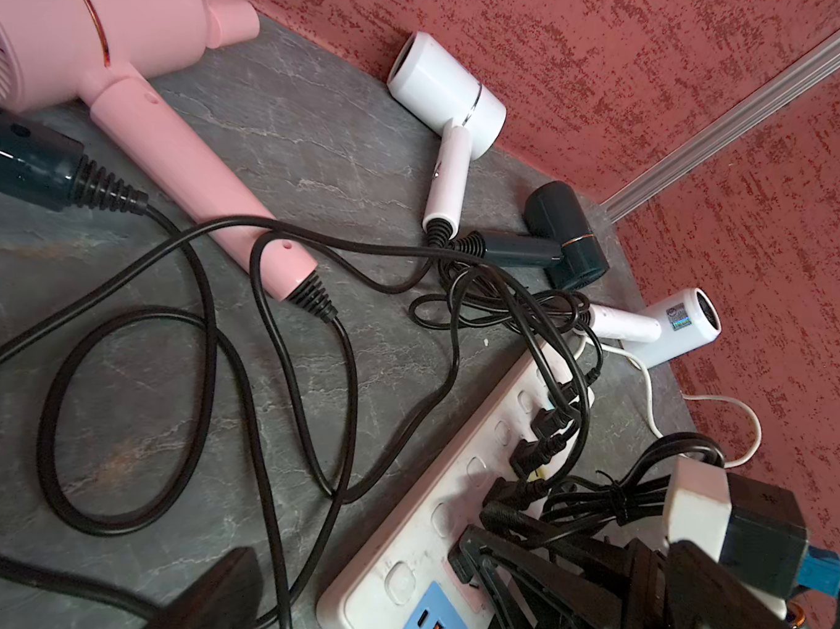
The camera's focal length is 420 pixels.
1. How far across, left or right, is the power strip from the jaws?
Best guess: 1.2 inches left.
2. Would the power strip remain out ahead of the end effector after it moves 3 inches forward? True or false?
False.
